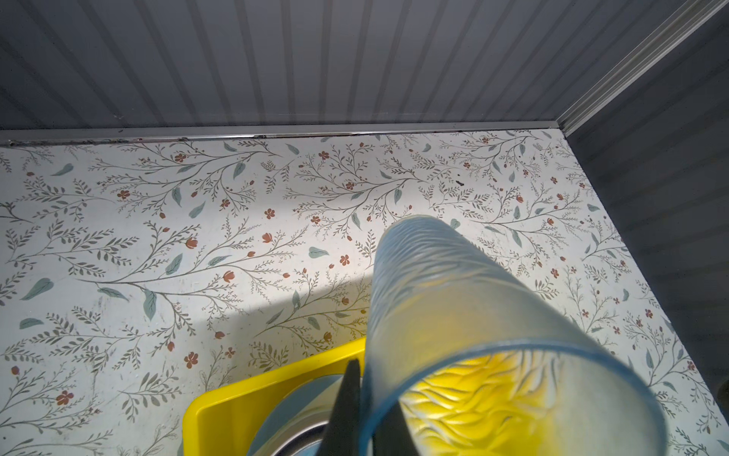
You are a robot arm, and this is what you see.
How far from the camera would you say the surface at [585, 275] is, in cm?
Answer:
49.6 centimeters.
Between the surface at [526, 113] and the surface at [322, 65], which is at greater depth?
Answer:
The surface at [526, 113].
Does the gap between the lens and the surface at [588, 34] exceed 100 centimeters? Answer yes or no.
Answer:
No.
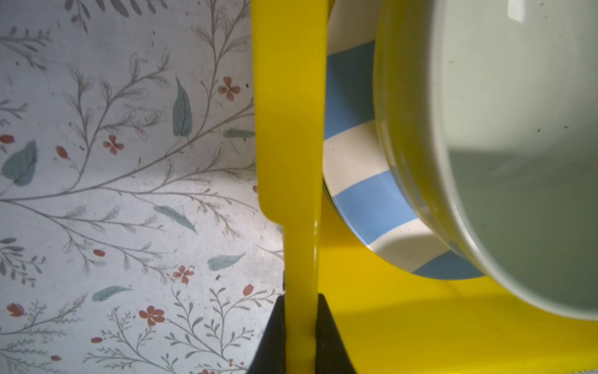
How far from the camera would you say the surface at [233, 201] is, in cm?
Answer:
16.3 centimeters.
Does the gap between the lens and the surface at [490, 153] exceed 6.2 centimeters? Answer yes or no.
Answer:
Yes.
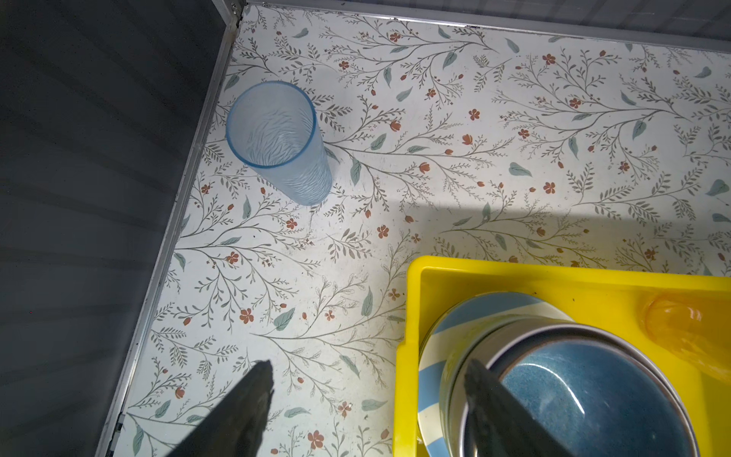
How far from the camera would you say the surface at [96, 391] is, in cm?
Answer:
34.3 centimeters.
Does the gap between the lens and the surface at [556, 305] exceed 60 centimeters? Answer yes or no.
Answer:
No.
